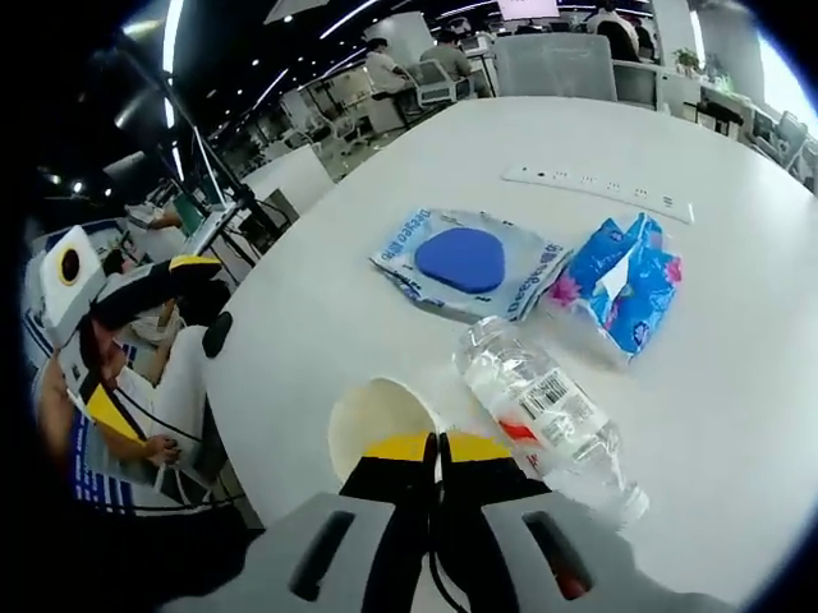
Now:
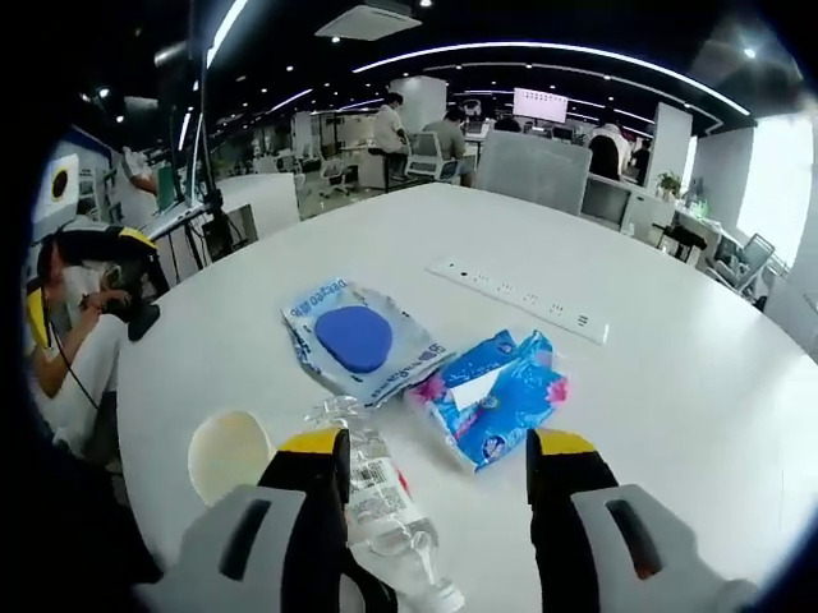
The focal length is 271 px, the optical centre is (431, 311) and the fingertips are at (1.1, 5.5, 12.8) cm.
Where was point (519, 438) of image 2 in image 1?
[657, 322]
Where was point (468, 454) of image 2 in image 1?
[622, 345]
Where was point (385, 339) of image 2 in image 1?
[496, 252]
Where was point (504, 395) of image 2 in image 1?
[635, 281]
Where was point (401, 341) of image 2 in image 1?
[514, 250]
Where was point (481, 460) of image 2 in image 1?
[634, 348]
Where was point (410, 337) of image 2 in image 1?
[522, 244]
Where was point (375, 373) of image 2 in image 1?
[500, 289]
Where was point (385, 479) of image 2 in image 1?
[567, 389]
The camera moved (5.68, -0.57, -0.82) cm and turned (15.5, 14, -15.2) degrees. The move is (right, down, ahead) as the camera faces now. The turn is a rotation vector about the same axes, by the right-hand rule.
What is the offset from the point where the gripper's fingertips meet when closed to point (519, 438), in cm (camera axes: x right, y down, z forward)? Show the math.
Match in image 1: (657, 322)
Lens distortion: too large to triangulate
Depth ≈ 20.0 cm
Right of the camera ≈ 7.4 cm
Down from the camera ≈ 10.7 cm
Offset = (right, down, depth) - fingertips = (7.4, 10.7, 20.0) - (1.1, 5.5, 12.8) = (6.3, 5.2, 7.2) cm
Between the fingers? no
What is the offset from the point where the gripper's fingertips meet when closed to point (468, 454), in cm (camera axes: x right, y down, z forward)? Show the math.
Match in image 1: (622, 345)
Lens distortion: too large to triangulate
Depth ≈ 18.6 cm
Right of the camera ≈ 2.9 cm
Down from the camera ≈ 11.0 cm
Offset = (right, down, depth) - fingertips = (2.9, 11.0, 18.6) - (1.1, 5.5, 12.8) = (1.8, 5.5, 5.8) cm
Between the fingers? no
